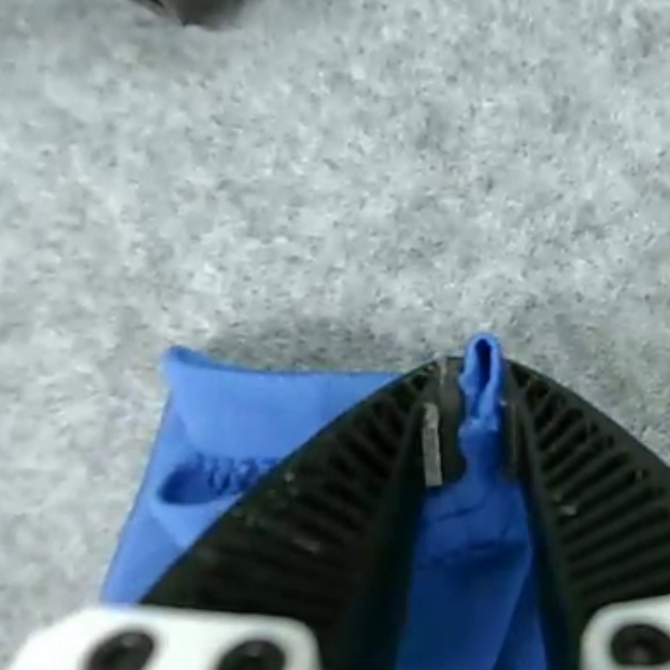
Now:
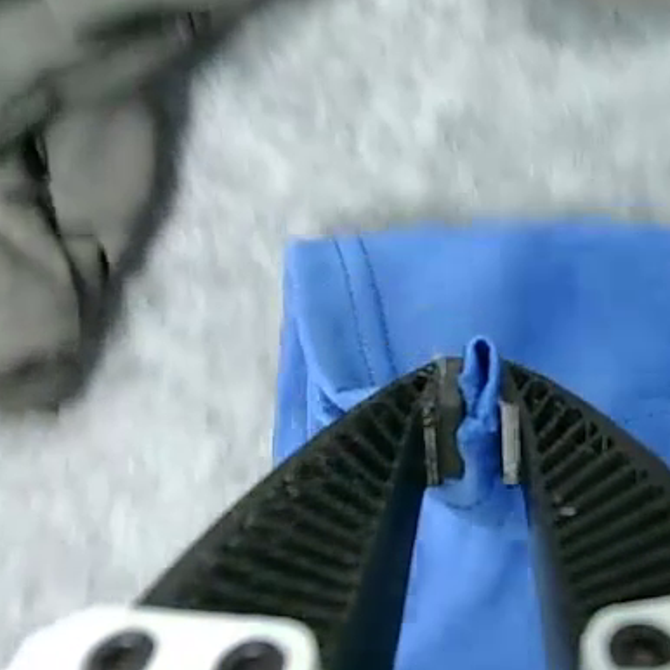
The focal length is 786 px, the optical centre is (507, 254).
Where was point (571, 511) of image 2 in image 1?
on the gripper
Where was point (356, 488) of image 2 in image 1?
on the gripper
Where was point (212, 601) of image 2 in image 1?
on the gripper
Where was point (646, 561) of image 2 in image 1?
on the gripper
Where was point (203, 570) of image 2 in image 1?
on the gripper
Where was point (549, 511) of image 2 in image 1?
on the gripper
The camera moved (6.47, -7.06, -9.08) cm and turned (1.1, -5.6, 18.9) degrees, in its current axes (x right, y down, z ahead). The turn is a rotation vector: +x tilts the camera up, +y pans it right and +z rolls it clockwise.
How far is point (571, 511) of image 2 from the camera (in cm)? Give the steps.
Match in image 1: it moves with the camera, so can't triangulate
Depth by eye ~ 9.3 cm
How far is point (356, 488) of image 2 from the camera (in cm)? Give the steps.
Match in image 1: it moves with the camera, so can't triangulate
Depth by eye ~ 9.7 cm
